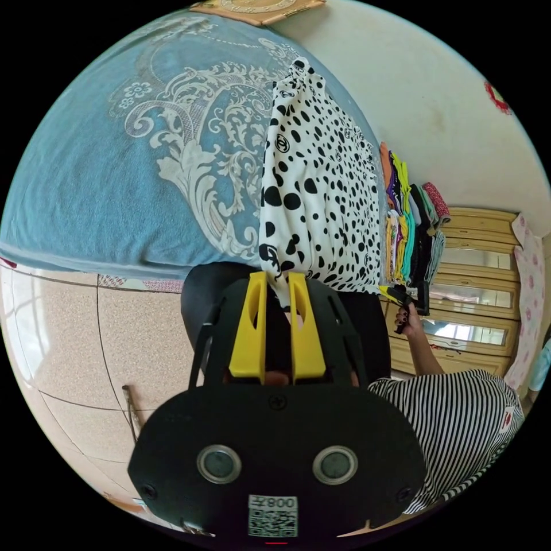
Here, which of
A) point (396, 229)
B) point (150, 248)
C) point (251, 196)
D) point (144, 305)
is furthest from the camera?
point (396, 229)

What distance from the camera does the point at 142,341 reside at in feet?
1.707

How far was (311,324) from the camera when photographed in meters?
0.083

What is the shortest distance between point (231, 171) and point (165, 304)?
64.7 cm

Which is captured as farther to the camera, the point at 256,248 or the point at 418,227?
the point at 418,227

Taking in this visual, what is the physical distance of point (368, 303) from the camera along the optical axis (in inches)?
20.59

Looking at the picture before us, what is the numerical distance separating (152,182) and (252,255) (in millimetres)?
144

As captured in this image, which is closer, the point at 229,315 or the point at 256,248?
the point at 229,315

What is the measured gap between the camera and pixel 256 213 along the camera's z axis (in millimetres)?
195

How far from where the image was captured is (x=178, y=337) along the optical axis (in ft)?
2.083

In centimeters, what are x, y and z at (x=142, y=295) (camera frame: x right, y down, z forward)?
(-55.9, 6.5, 51.9)

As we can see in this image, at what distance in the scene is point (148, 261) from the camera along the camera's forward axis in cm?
15.2

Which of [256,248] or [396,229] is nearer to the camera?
[256,248]

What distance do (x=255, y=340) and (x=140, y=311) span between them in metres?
0.723

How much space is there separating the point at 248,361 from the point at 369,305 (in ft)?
1.888

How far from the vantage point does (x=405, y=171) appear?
723 millimetres

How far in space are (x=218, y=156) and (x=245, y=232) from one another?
0.105m

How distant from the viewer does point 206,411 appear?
0.137ft

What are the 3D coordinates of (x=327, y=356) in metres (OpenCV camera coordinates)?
(0.023, 0.035, 0.067)

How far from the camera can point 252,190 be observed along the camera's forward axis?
189 millimetres

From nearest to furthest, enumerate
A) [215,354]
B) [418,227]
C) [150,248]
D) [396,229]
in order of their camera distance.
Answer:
[215,354] → [150,248] → [396,229] → [418,227]

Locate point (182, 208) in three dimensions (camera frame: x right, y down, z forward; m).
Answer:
(-0.095, -0.071, 0.134)

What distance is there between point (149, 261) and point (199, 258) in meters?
0.063
